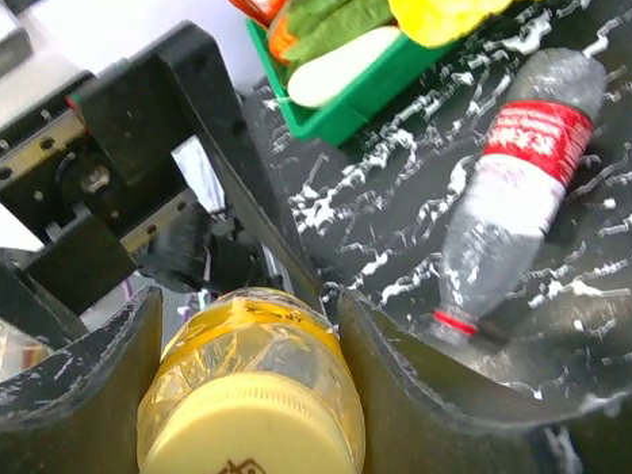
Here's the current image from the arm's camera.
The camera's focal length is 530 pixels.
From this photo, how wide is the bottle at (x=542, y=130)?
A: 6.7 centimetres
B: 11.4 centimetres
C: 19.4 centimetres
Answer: A
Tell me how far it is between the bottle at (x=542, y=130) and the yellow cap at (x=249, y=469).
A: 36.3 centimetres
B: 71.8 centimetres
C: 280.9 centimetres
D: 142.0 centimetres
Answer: A
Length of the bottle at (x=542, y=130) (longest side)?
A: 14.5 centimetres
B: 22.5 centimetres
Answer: B
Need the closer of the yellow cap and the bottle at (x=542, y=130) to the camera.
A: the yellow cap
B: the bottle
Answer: A
